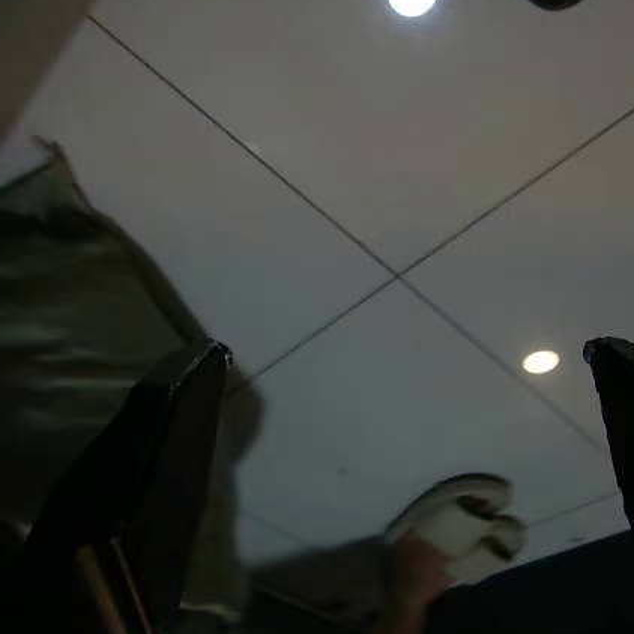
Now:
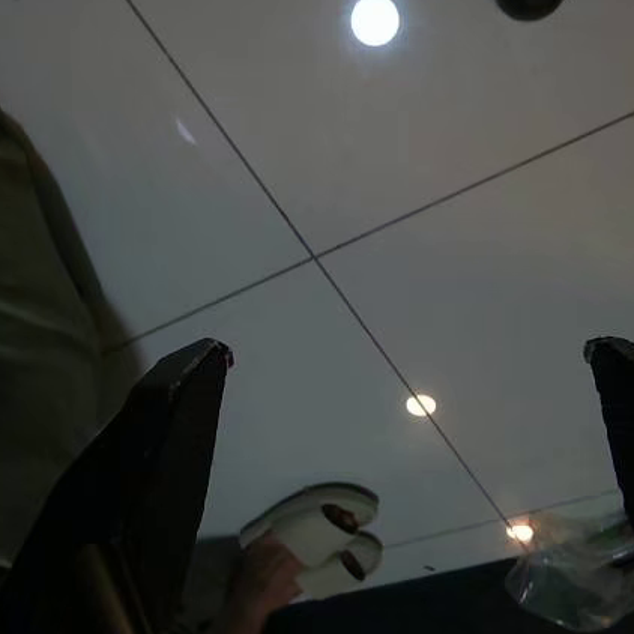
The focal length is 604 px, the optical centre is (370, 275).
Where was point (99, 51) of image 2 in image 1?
[163, 139]
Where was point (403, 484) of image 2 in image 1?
[532, 466]
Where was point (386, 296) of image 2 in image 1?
[476, 297]
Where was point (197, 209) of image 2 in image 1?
[280, 256]
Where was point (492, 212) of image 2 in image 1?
[565, 197]
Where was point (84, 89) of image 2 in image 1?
[158, 175]
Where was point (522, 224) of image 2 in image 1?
[598, 202]
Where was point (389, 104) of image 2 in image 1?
[439, 120]
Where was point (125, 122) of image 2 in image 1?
[199, 195]
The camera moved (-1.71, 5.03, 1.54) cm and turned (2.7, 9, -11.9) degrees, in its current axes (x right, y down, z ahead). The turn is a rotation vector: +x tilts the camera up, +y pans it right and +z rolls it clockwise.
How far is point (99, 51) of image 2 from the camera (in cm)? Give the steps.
Match in image 1: (163, 139)
Lens distortion: small
With the camera's turn undone = (163, 139) rotated by (-2.7, -9, 11.9) degrees = (86, 109)
Shift in y = 109 − 51 = 58 px
Pixels from centre = 109 − 275 = -166 px
Depth = (focal length × move down − pixels from centre × move ahead) / shift = (604 × 5.03 − (-166) × 1.54) / 58 = (3038.12 − (-255.64)) / 58 = 3293.76 / 58 = 56.8 cm
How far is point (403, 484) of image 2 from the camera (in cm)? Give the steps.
Match in image 1: (532, 466)
Lens distortion: small
With the camera's turn undone = (532, 466) rotated by (-2.7, -9, 11.9) degrees = (391, 512)
Shift in y = 512 − 484 = 28 px
Pixels from centre = 512 − 275 = 237 px
Depth = (focal length × move down − pixels from centre × move ahead) / shift = (604 × 5.03 − 237 × 1.54) / 28 = (3038.12 − 364.98) / 28 = 2673.14 / 28 = 95.5 cm
